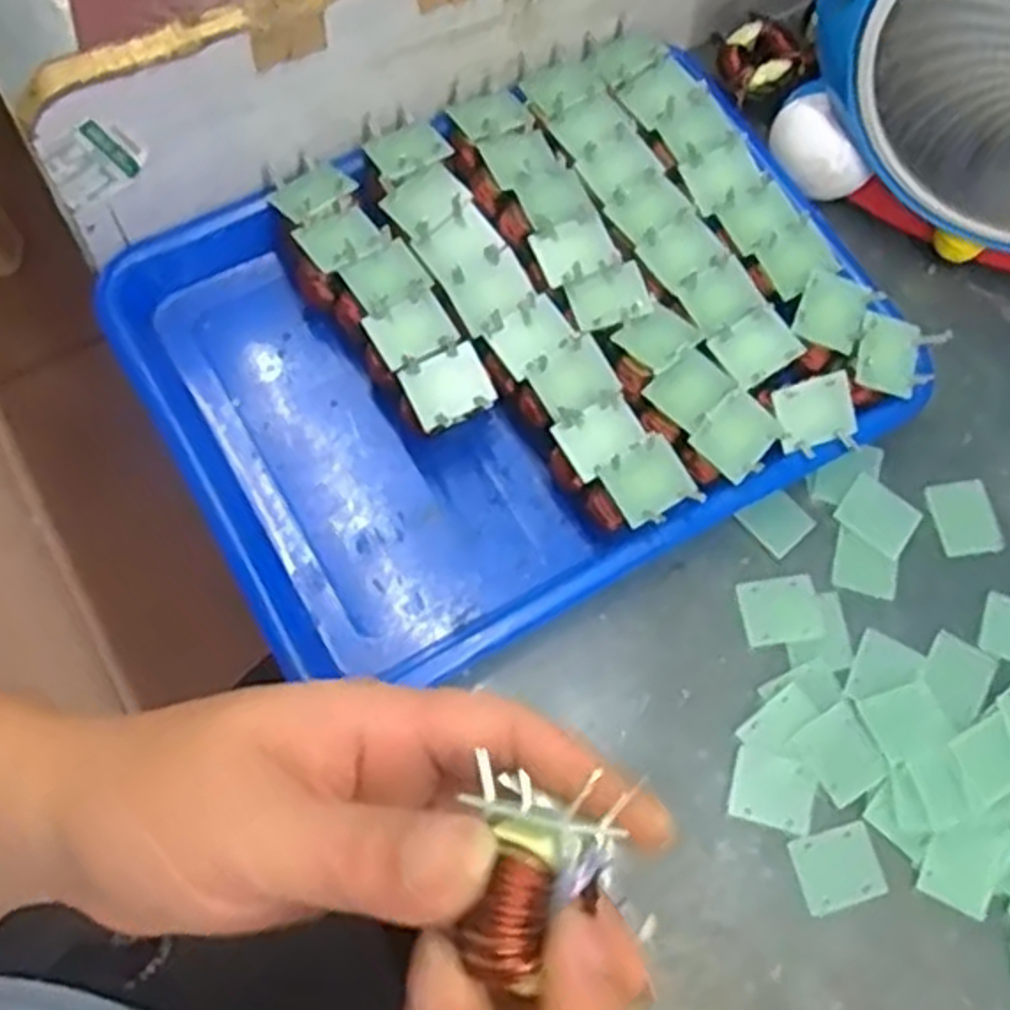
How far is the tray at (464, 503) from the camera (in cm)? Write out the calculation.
Endpoints: (95, 296), (839, 453)
Actual size ≈ 35.6 cm
Size in the image = √((839 - 95)² + (453 - 296)²) = 760 px
Focal length ≈ 1050 px
Depth = focal length × actual size / size in the image = 1050 × 35.6 / 760 = 49.2 cm
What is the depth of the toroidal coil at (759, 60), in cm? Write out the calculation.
Endpoints: (725, 87), (800, 33)
Actual size ≈ 5.1 cm
Size in the image = √((800 - 725)² + (87 - 33)²) = 92 px
Depth = focal length × actual size / size in the image = 1050 × 5.1 / 92 = 58.2 cm
